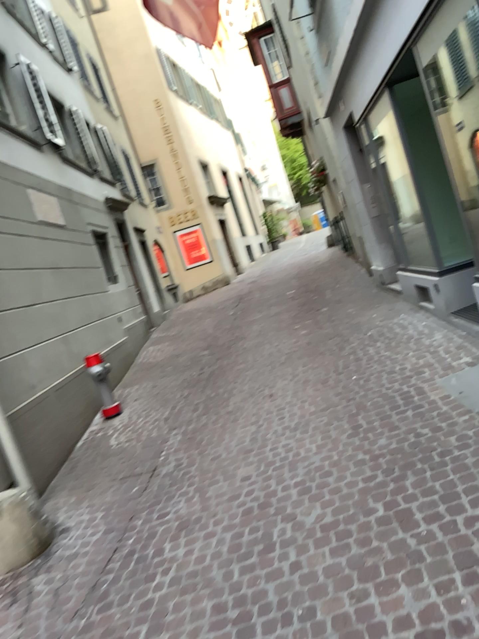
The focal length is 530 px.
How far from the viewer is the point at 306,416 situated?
4266mm

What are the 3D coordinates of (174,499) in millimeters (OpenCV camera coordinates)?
(-457, 1262, 3721)

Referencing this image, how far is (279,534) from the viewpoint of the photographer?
9.21 feet

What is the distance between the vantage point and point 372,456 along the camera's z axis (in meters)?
3.19

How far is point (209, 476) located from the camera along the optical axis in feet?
12.6

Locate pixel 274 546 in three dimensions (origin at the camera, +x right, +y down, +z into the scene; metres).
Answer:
(0.17, 1.16, 2.72)

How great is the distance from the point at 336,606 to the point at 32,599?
6.34 ft

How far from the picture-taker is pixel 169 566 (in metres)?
2.95

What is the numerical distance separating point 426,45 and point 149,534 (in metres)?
3.85

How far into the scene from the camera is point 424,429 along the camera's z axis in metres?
3.27

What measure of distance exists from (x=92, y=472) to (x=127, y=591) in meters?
1.96

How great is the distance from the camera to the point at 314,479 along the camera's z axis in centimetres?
322

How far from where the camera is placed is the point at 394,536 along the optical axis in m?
2.41

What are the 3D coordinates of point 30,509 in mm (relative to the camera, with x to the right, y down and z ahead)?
(-1452, 1321, 3693)

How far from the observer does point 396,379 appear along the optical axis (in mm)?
4289
